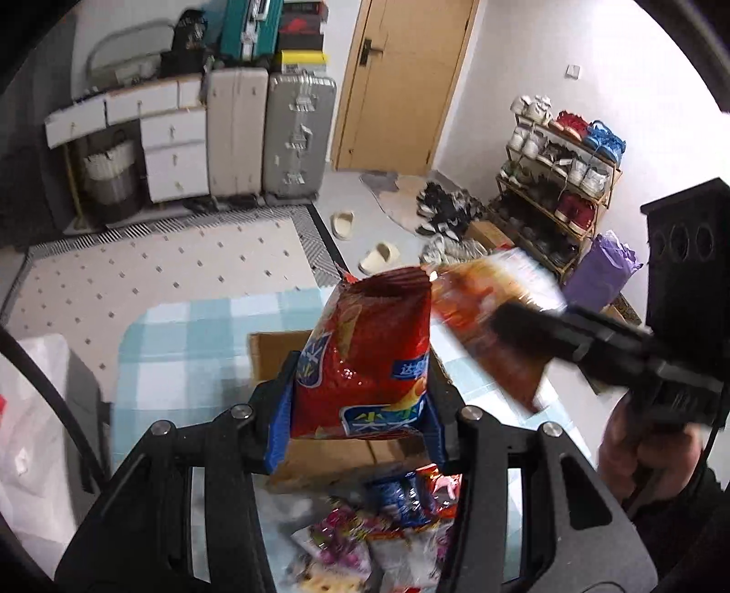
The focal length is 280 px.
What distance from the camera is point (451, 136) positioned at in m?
2.263

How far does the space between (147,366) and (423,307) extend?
434 mm

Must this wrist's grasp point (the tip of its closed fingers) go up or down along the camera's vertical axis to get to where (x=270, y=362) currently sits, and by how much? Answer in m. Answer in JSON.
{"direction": "down", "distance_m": 0.053}

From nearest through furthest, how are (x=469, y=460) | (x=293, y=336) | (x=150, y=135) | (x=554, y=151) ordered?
(x=469, y=460) → (x=293, y=336) → (x=150, y=135) → (x=554, y=151)

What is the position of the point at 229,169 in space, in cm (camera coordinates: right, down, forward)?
(-69.6, -64.4, 132.4)

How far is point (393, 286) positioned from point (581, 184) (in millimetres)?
1584

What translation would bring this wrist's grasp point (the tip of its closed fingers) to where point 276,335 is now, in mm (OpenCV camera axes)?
(-92, 21, 180)

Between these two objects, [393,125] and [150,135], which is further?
[393,125]

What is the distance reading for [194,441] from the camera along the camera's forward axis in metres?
0.061

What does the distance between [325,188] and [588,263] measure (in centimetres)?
172.0

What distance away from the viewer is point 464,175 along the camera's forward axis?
221.9 centimetres

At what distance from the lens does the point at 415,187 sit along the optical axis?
2.221 m

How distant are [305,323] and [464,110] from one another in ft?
8.275

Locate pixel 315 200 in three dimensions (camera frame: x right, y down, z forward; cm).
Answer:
(-26.4, -53.6, 167.7)

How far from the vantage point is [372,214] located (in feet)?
5.603

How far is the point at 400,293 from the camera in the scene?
0.082 m

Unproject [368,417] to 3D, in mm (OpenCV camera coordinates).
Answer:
(4, 43, 85)

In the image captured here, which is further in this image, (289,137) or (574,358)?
(289,137)

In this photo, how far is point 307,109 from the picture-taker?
1.239 meters

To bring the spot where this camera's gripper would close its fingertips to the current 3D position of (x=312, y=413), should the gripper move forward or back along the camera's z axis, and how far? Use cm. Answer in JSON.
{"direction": "back", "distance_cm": 4.1}

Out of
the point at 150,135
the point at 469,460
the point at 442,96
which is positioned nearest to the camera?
the point at 469,460

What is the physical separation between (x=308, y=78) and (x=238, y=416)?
1557 mm

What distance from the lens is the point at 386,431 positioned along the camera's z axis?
0.289ft

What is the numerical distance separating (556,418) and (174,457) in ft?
1.894

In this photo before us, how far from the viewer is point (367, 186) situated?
200.9 centimetres

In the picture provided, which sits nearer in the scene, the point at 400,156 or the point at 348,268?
the point at 348,268

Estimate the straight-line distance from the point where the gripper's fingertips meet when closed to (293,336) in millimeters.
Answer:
200
